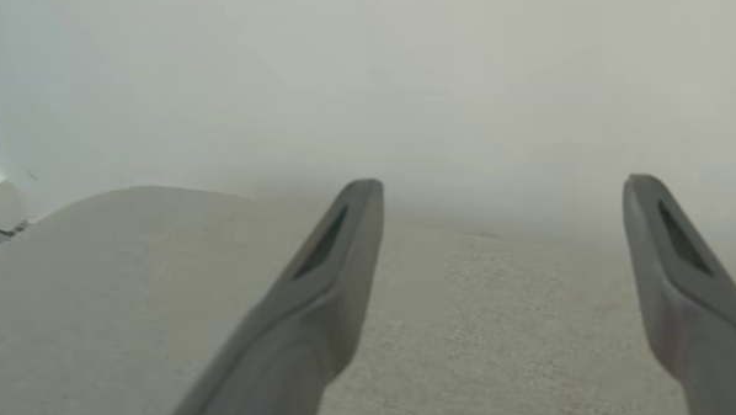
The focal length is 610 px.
[INFO] farther target (point (243, 225), point (585, 94)): Point (243, 225)
[INFO] depth difference (point (31, 141) farther than point (555, 46)): 22 inches
[INFO] dist point (160, 80) to point (277, 112): 6 inches
[INFO] point (160, 80) depth from viewpoint: 29 inches
[INFO] point (277, 112) depth (from camera): 26 inches
